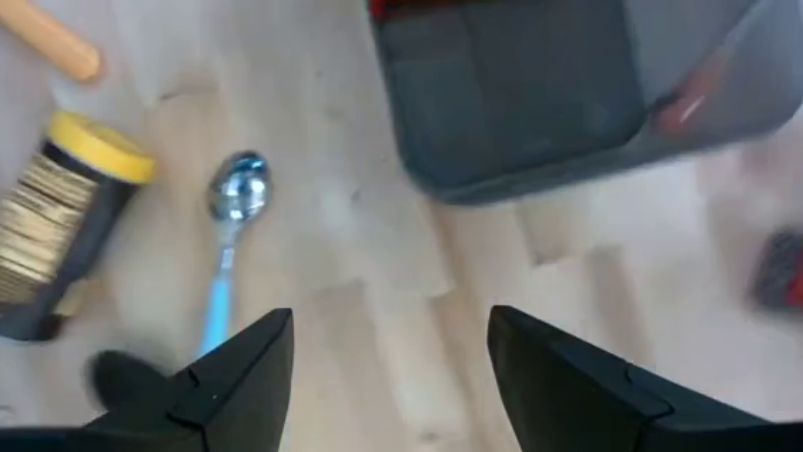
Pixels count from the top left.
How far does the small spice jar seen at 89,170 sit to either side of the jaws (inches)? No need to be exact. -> That's 5in left.
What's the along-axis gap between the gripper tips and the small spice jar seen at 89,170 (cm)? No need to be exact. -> Approx. 11cm.
